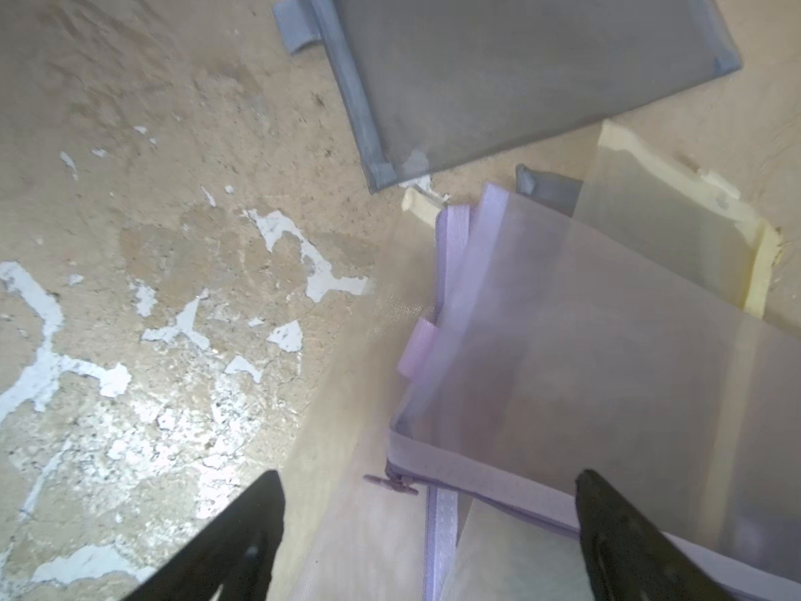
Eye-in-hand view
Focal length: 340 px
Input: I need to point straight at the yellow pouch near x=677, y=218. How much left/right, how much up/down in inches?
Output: 4.8 inches right / 1.9 inches up
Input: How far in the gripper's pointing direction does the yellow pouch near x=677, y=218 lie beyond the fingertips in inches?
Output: 4.1 inches
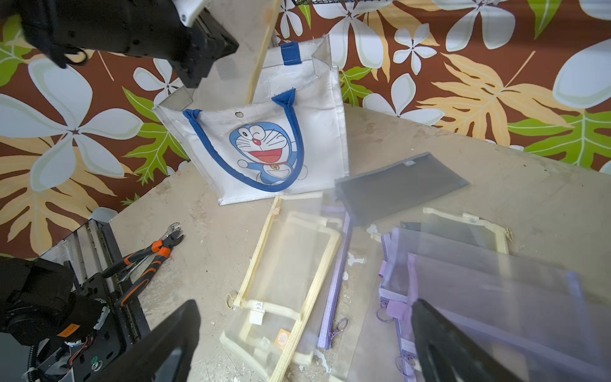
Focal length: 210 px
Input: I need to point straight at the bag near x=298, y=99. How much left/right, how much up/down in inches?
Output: 0.5 inches left / 2.3 inches up
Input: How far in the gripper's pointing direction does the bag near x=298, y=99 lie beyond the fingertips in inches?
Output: 10.9 inches
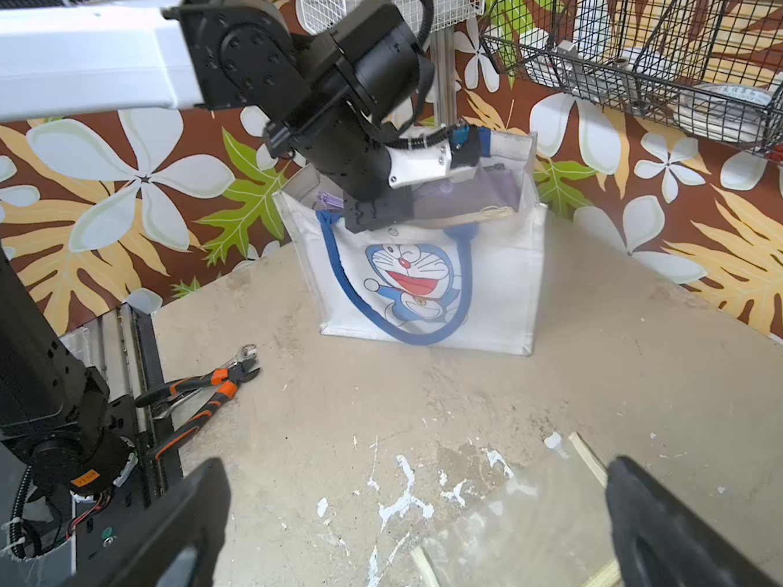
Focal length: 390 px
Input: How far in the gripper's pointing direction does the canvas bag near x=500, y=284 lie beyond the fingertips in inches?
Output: 13.8 inches
